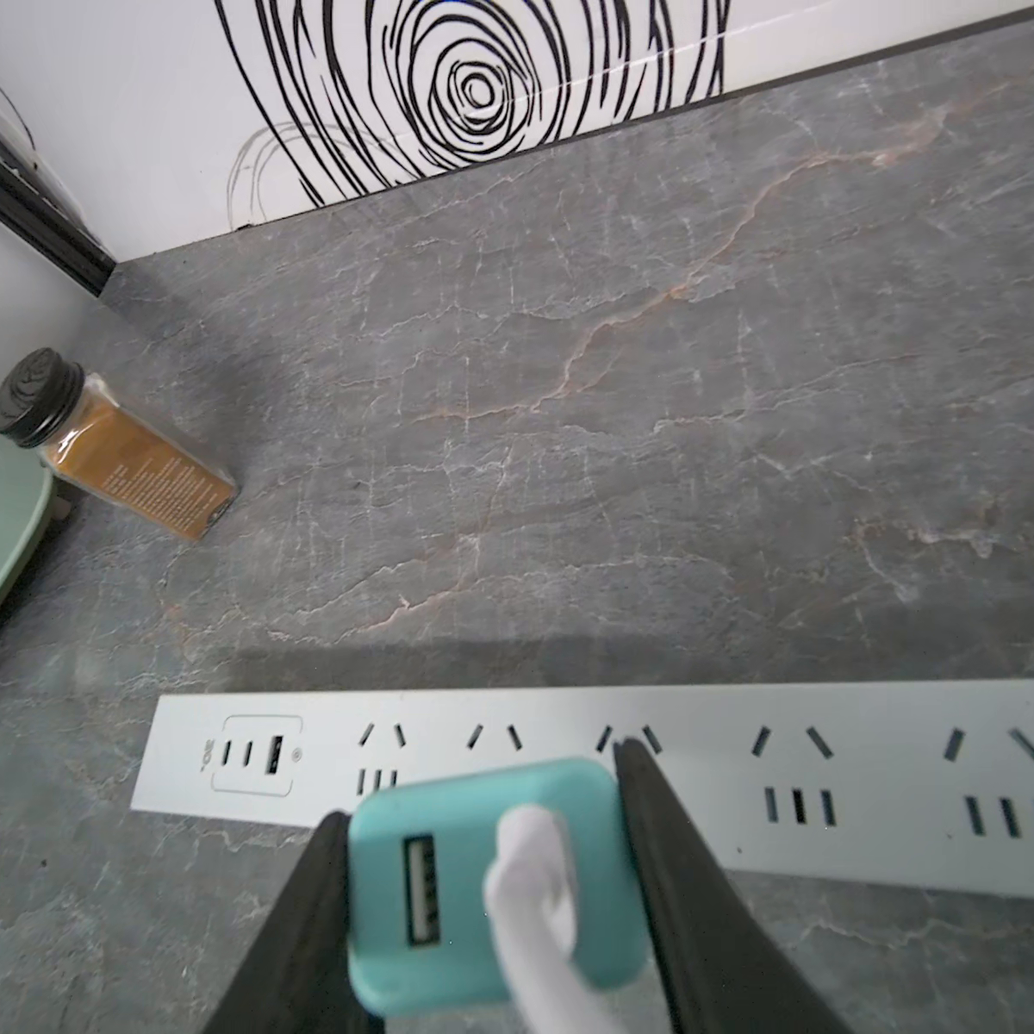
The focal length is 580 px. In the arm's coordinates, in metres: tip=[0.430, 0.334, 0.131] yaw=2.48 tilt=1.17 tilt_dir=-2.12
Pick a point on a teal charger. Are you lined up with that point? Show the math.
Teal charger: at (423, 960)
Spot straight below the gripper: (492, 847)
Offset right in the picture: about -0.003 m
Offset up in the picture: about -0.016 m
Picture right, in the arm's axes = (cos(yaw), sin(yaw)) = (cos(2.48), sin(2.48)) = (-0.789, 0.614)
Picture up, in the arm's axes = (-sin(yaw), cos(yaw)) = (-0.614, -0.789)
Move = offset right * picture right + offset up * picture up = -0.003 * (-0.789, 0.614) + (-0.016) * (-0.614, -0.789) = (0.012, 0.011) m
New position = tip + move = (0.430, 0.334) + (0.012, 0.011) = (0.442, 0.345) m
Length of the move = sqrt(0.012^2 + 0.011^2) = 0.016 m
Lined up (within 0.02 m)? 0.016 < 0.02, so yes
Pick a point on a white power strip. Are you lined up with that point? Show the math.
White power strip: at (928, 784)
Spot straight below the gripper: (492, 847)
Offset right in the picture: about 0.091 m
Offset up in the picture: about 0.021 m
Picture right, in the arm's axes = (cos(yaw), sin(yaw)) = (cos(2.48), sin(2.48)) = (-0.789, 0.614)
Picture up, in the arm's axes = (-sin(yaw), cos(yaw)) = (-0.614, -0.789)
Move = offset right * picture right + offset up * picture up = 0.091 * (-0.789, 0.614) + 0.021 * (-0.614, -0.789) = (-0.085, 0.039) m
New position = tip + move = (0.430, 0.334) + (-0.085, 0.039) = (0.345, 0.373) m
Length of the move = sqrt((-0.085)^2 + 0.039^2) = 0.094 m
Lined up (within 0.02 m)? 0.094 >= 0.02, so no
